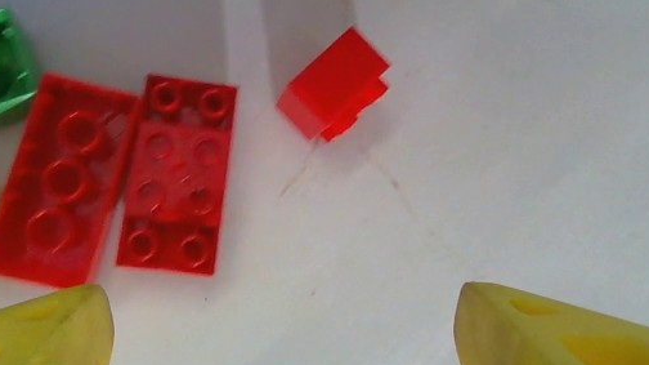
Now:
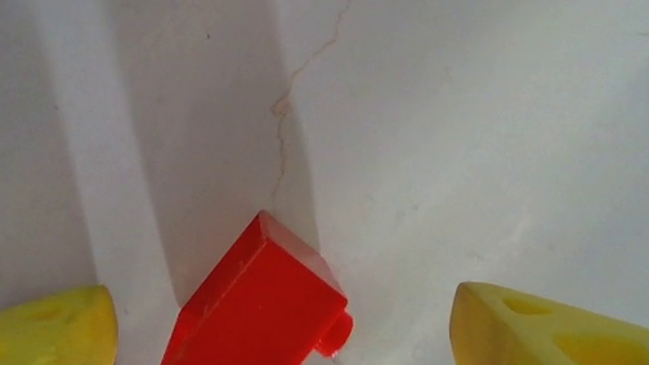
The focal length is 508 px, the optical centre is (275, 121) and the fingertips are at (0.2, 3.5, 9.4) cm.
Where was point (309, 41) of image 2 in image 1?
out of view
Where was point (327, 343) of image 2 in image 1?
[369, 93]
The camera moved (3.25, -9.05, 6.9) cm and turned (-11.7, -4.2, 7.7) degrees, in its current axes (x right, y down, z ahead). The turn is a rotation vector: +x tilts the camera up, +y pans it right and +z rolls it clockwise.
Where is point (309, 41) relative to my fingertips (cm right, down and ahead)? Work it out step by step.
In image 1: out of view, so can't triangulate
Depth ≈ 12.1 cm
Right of the camera = (x - centre x) * depth / focal length = (309 - 275) * 12.1 / 508 = 0.8 cm
Down from the camera = (y - centre y) * depth / focal length = (41 - 121) * 12.1 / 508 = -1.9 cm
From the fingertips = (right, down, depth) - fingertips = (0.8, -1.9, 12.1) - (0.2, 3.5, 9.4) = (0.6, -5.4, 2.7) cm
Between the fingers? no
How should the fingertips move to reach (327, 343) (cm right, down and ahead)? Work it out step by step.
In image 1: (369, 93)
Lens distortion: small
With the camera's turn undone = (369, 93) rotated by (11.7, 4.2, -7.7) degrees = (400, -31)
Parallax in y = -31 - 343 = -374 px
Pixels from centre = -31 - 121 = -152 px
Depth = (focal length * move down - pixels from centre * move ahead) / parallax = (508 * (-9.05) - (-152) * 6.9) / (-374) = (-4597.4 - (-1048.8)) / (-374) = -3548.6 / (-374) = 9.5 cm
Right of the camera = (x - centre x) * depth / focal length = (327 - 275) * 9.5 / 508 = 1.0 cm
Down from the camera = (y - centre y) * depth / focal length = (343 - 121) * 9.5 / 508 = 4.2 cm
From the fingertips = (right, down, depth) - fingertips = (1.0, 4.2, 9.5) - (0.2, 3.5, 9.4) = (0.8, 0.7, 0.1) cm
Between the fingers? yes
